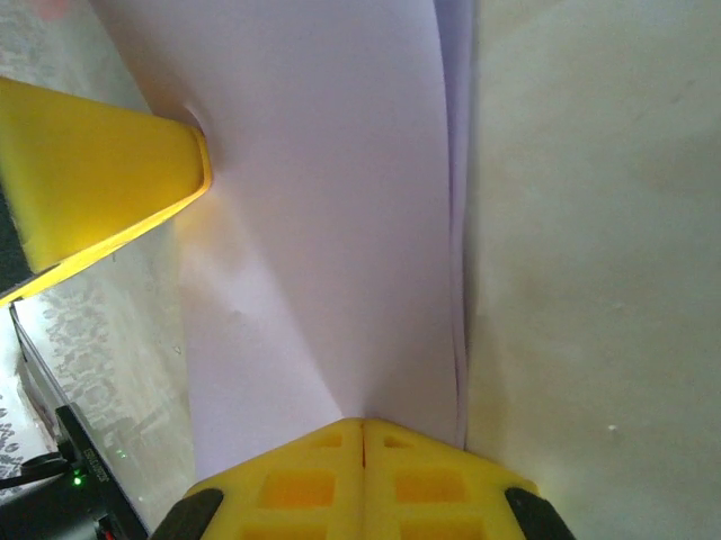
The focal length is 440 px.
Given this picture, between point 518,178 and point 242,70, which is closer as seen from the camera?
point 518,178

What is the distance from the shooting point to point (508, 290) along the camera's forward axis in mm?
62

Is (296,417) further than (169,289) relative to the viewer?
No

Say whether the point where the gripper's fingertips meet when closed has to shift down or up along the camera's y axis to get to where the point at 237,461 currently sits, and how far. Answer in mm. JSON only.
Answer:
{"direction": "down", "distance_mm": 27}

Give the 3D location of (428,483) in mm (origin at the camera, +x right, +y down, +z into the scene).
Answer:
(11, 34, 72)

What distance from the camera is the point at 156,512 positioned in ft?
0.872

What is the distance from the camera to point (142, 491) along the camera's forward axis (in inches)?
10.92

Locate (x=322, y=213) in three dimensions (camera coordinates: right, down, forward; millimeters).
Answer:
(-7, -12, 86)

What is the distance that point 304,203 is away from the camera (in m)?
0.088

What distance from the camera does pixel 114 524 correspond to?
1.091 ft

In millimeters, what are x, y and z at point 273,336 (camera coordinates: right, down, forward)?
(-22, 16, 111)

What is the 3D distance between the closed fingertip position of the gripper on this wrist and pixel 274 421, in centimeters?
3.7

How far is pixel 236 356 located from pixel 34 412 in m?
0.604

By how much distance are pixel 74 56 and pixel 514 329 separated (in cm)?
18.0

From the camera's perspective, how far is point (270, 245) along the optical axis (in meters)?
0.101

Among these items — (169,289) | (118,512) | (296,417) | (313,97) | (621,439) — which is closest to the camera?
(621,439)

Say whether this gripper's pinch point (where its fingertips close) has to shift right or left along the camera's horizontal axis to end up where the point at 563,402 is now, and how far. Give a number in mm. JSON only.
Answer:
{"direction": "right", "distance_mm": 27}

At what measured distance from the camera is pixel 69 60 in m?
0.163

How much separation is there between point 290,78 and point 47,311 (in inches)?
14.42

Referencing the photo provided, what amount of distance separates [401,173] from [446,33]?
20 millimetres

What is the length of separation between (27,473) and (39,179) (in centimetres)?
41.1

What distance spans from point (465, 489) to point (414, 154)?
5.1cm

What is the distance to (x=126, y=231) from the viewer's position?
0.093 metres

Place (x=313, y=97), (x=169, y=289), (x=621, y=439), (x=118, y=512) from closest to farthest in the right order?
(x=621, y=439), (x=313, y=97), (x=169, y=289), (x=118, y=512)

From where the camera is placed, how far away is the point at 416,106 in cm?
6.5

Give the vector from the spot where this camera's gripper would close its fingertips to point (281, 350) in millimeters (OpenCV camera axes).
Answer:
(-20, -17, 17)

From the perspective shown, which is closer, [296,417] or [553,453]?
[553,453]
